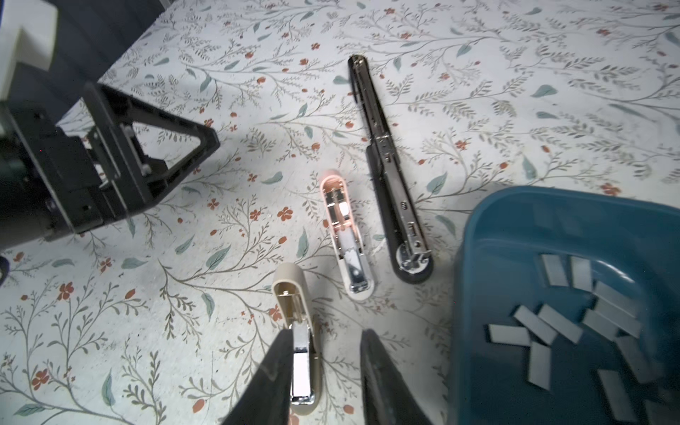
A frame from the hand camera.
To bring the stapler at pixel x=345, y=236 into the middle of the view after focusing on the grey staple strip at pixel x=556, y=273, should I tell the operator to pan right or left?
Left.
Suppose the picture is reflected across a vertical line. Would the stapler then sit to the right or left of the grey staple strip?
Right.
